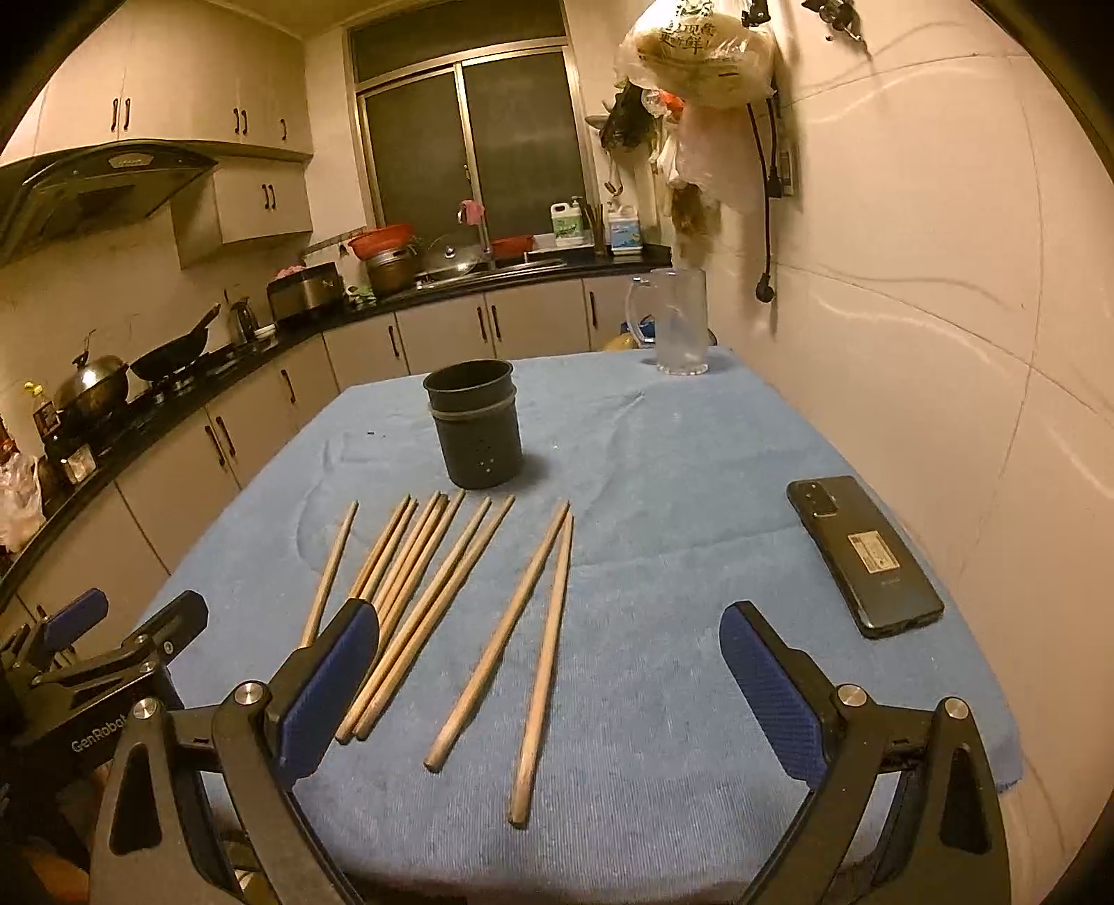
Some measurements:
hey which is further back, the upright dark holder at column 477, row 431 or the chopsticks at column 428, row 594 The upright dark holder, I'd say.
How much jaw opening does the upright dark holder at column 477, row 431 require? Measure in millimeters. Just about 73 millimeters.
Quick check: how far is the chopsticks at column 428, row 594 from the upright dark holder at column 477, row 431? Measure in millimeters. Somewhere around 150 millimeters.
